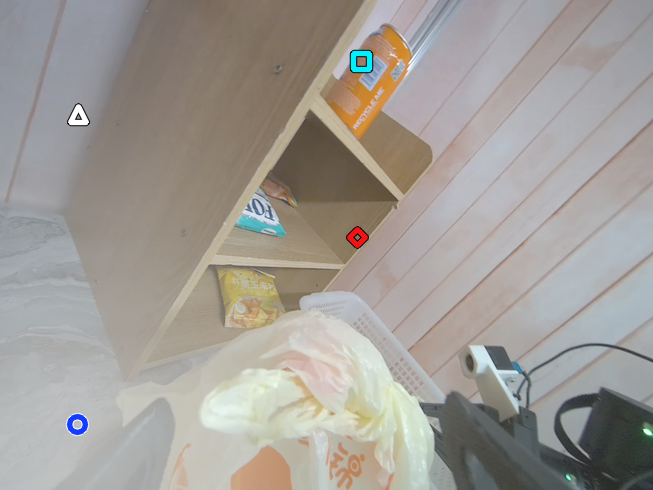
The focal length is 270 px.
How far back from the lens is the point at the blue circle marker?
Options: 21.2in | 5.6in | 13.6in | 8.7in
8.7in

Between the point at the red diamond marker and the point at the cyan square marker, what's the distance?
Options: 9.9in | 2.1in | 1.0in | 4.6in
9.9in

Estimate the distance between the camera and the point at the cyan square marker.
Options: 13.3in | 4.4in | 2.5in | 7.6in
13.3in

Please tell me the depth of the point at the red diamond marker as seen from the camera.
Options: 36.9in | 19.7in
19.7in

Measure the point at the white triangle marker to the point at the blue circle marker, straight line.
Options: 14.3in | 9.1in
14.3in

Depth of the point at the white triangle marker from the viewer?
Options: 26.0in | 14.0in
14.0in

